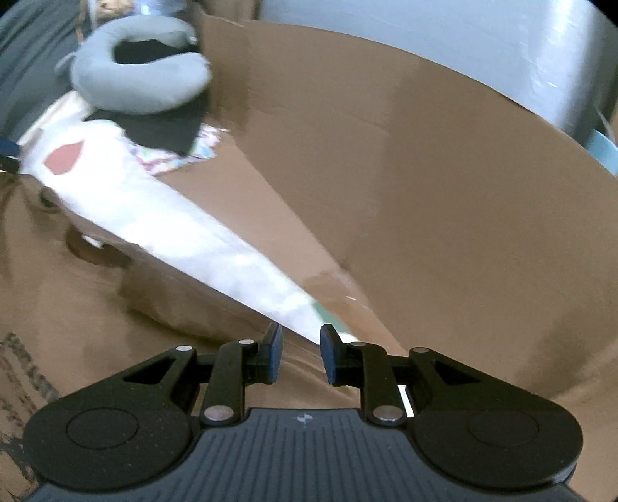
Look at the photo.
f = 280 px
Query: Depth to the white sheet at pixel (216, 247), please. In centimeters, please.
Result: 26.6
Query: Estimate depth: the surface at (156, 102). In centimeters, please.
Result: 33.4
Query: Guess how far the surface at (157, 135) is from the lens. In centimeters, please.
Result: 35.9
Query: Less than 10 cm from the camera: is that where the surface at (342, 449) is?
Result: Yes
